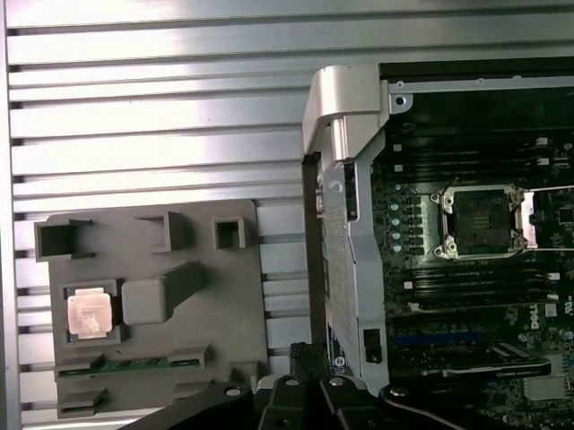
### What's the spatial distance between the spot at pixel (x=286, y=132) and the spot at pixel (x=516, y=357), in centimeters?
29.9 centimeters

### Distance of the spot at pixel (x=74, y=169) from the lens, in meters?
0.377 meters

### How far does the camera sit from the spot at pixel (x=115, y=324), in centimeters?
35.4 centimeters

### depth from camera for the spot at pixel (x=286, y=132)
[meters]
0.381 meters

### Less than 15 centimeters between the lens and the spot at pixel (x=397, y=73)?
no

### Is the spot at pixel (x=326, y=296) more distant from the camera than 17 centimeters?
yes

